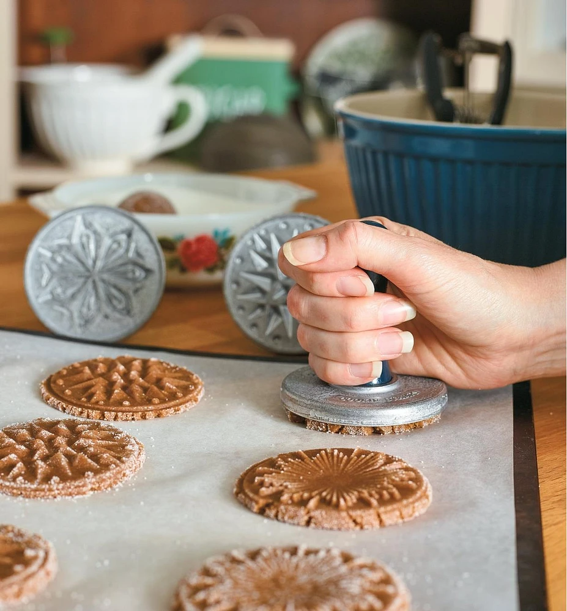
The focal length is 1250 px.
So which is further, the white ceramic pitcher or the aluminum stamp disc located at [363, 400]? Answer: the white ceramic pitcher
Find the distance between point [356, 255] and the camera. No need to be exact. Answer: 57 cm
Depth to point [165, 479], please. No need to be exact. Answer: 53 cm
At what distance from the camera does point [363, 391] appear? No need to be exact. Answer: 59 cm
